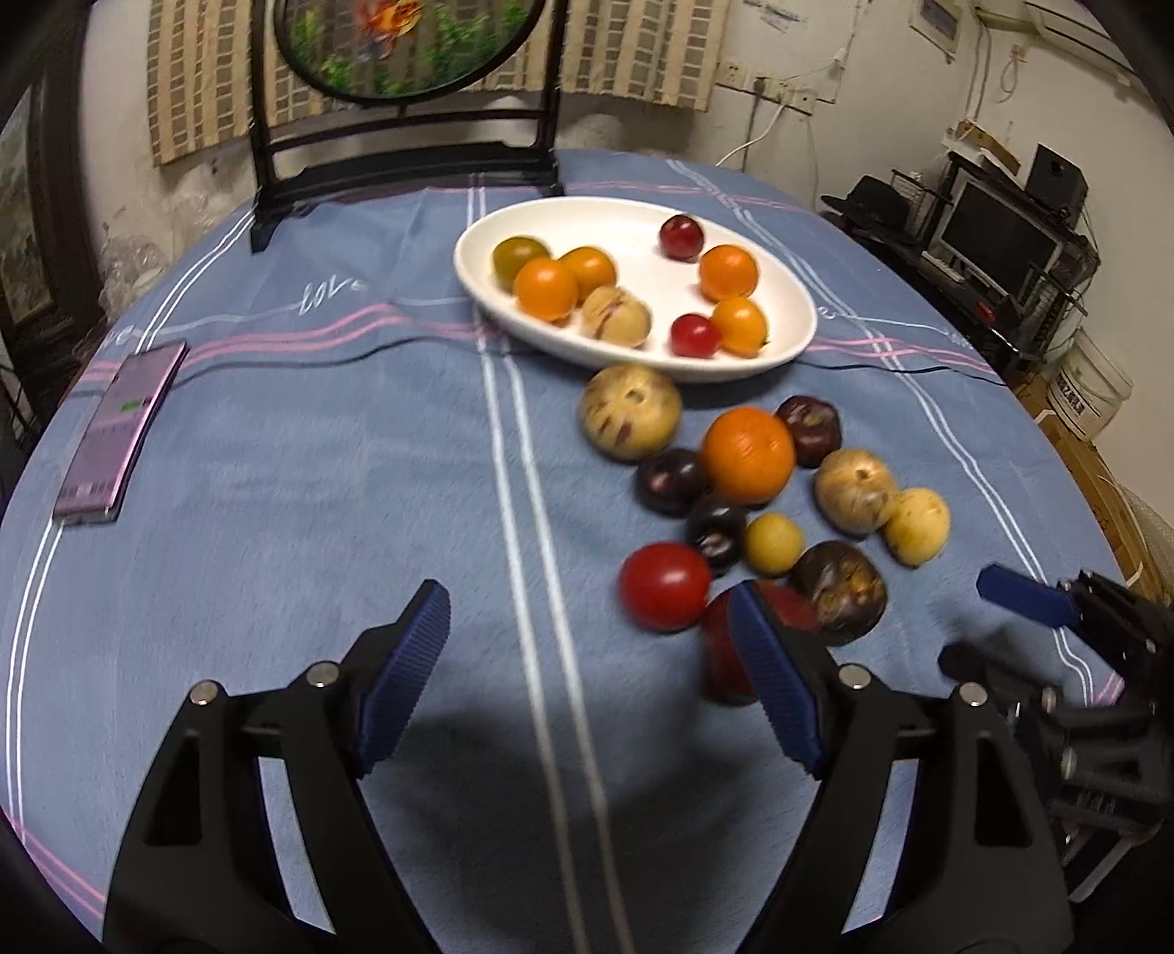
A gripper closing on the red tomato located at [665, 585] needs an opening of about 3.2 cm.
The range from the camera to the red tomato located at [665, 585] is 14.4 cm.
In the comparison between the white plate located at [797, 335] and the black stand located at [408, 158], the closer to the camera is the white plate.
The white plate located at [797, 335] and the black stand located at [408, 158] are 45.2 cm apart.
